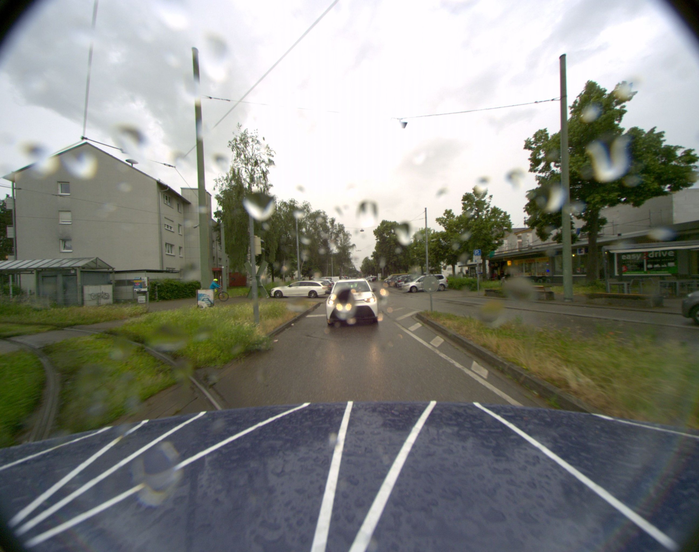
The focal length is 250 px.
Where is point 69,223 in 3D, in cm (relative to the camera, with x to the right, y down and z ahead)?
(-2616, -511, 2284)

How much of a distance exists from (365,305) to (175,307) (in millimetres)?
13372

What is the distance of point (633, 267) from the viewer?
1986 cm

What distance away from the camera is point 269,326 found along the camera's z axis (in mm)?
7876

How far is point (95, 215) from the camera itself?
23.1 m

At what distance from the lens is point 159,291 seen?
18202 millimetres

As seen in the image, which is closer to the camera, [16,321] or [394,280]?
[16,321]

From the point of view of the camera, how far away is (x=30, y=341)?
7602mm

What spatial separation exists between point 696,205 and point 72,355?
101 feet

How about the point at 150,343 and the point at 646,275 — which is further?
the point at 646,275

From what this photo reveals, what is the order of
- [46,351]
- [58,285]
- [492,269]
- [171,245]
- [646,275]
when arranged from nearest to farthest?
[46,351], [58,285], [646,275], [171,245], [492,269]

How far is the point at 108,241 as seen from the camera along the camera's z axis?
76.6 ft

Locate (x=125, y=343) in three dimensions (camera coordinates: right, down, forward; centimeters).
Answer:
(-651, 186, 708)

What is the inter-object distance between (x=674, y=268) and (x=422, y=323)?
67.3 ft

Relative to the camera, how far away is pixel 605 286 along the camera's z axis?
1534cm

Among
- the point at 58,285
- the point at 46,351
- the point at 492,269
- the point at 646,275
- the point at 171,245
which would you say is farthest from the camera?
the point at 492,269

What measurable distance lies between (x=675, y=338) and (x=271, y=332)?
10349 mm

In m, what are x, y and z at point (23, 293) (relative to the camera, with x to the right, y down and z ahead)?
(-28.74, 1.28, 21.53)

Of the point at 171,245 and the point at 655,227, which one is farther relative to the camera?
the point at 171,245

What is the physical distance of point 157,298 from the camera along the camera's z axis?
18.1m

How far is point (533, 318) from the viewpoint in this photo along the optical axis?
30.2ft

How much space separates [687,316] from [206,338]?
1241 centimetres

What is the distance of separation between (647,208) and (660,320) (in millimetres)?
15437
